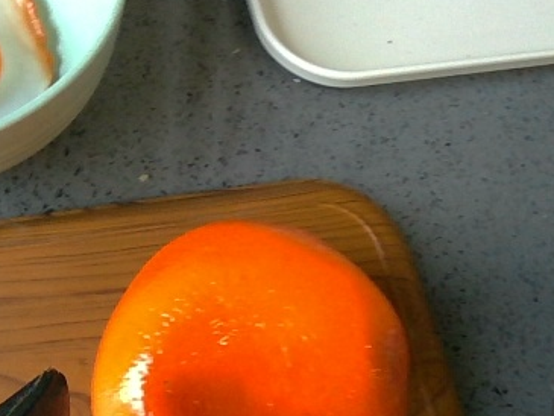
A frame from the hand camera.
Question: How far back from the lens is the spot at (330, 160)?
Answer: 22.7cm

Question: What's the distance to the spot at (29, 161) from the camera position?
Answer: 20.4cm

Question: The spot at (457, 407) and the spot at (330, 160): distance?
Answer: 9.7cm

